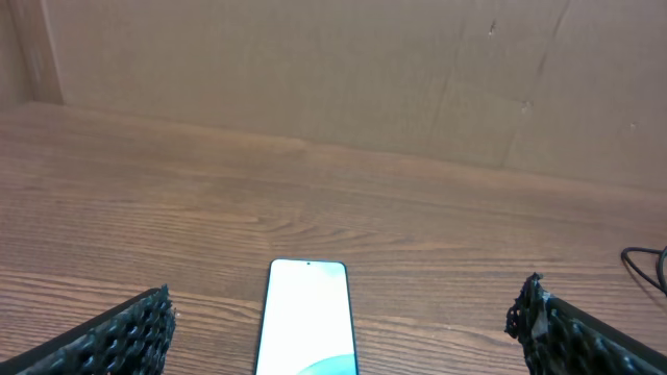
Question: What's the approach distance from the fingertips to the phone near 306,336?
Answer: Around 11 centimeters to go.

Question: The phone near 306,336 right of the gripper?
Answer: no

